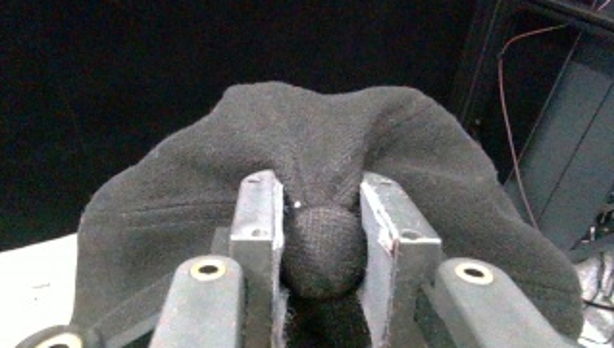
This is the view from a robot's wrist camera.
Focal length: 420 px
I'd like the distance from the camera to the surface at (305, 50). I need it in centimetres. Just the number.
113.2

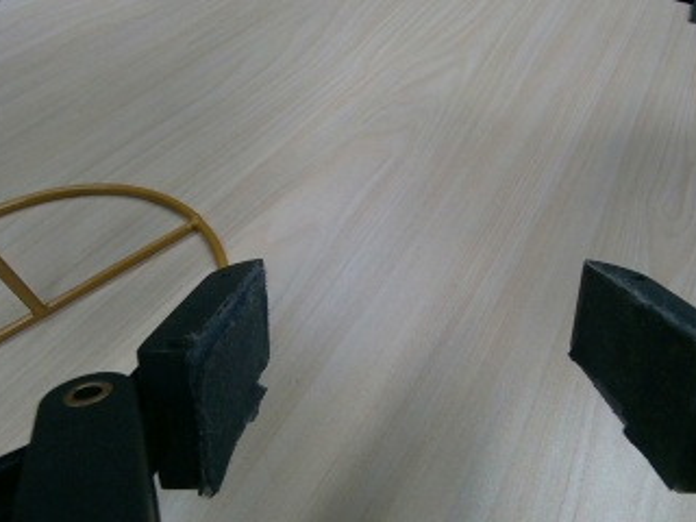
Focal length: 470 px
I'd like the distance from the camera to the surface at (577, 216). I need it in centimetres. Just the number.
25.4

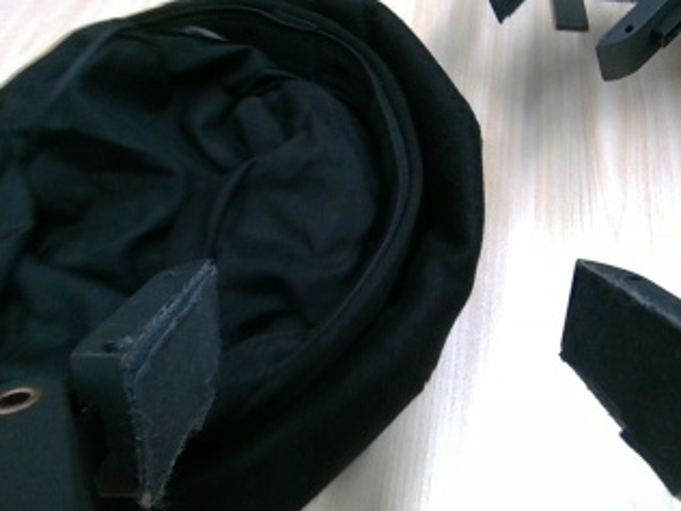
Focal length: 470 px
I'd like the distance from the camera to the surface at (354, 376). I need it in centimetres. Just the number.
14.0

